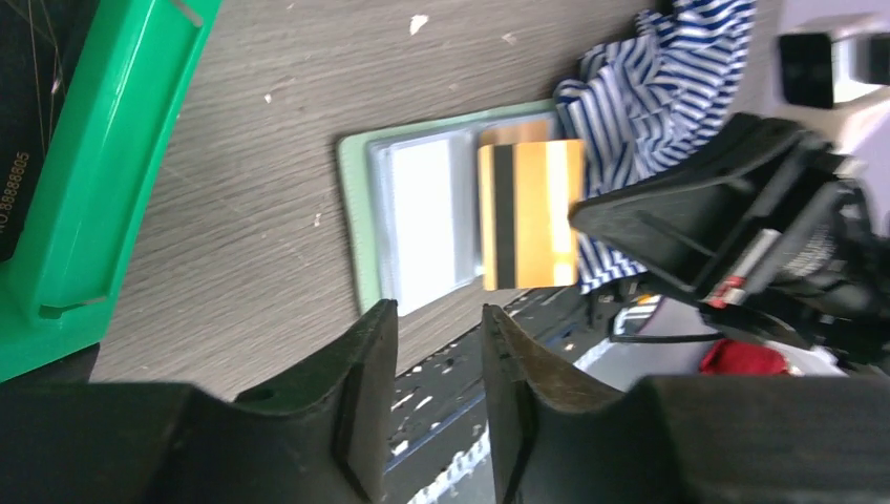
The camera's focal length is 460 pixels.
Query: Distance from the end of the fingers to the greyish-white card at (420, 226), please. (Unit: mm) Reply in plain English.
Result: About 95 mm.
Query: In this picture, the tan-gold credit card at (530, 215) is left of the gripper or right? Reply in plain English.
Result: Right, judging by the image.
Query: How far in the gripper's pointing direction does the tan-gold credit card at (530, 215) lie beyond the fingertips? (Unit: mm) Reply in plain English.
Result: About 94 mm, forward only.
